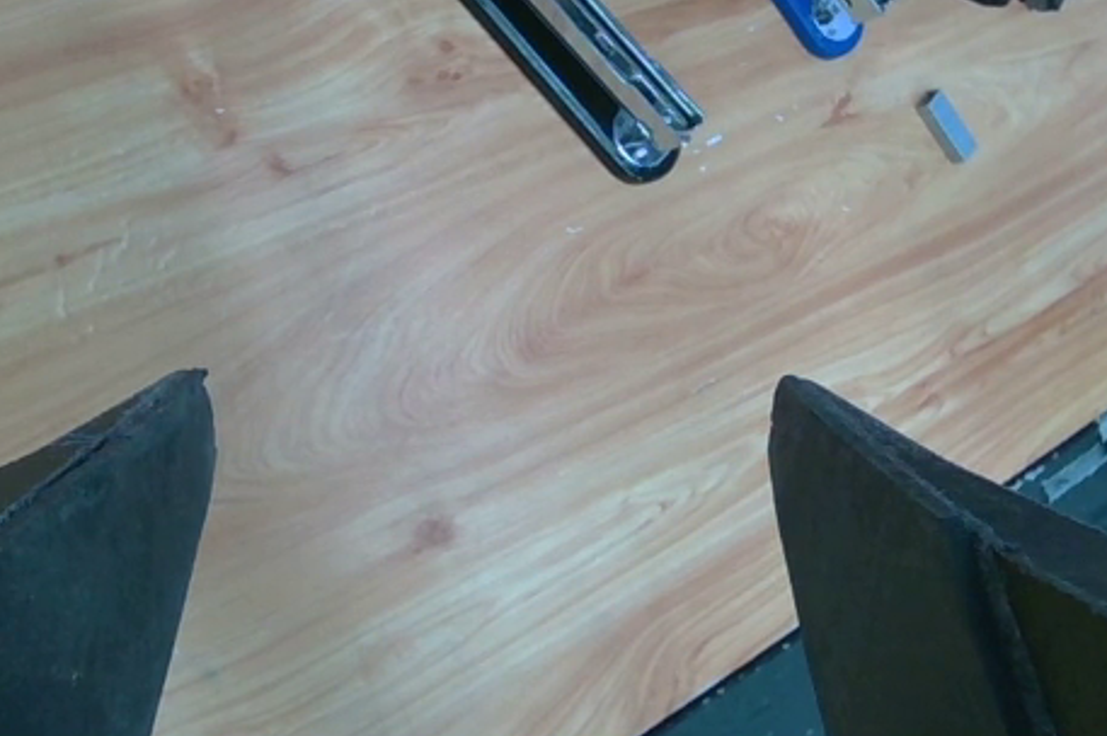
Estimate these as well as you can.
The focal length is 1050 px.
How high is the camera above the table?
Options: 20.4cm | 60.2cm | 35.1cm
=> 35.1cm
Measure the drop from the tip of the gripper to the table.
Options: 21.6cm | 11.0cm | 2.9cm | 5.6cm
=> 21.6cm
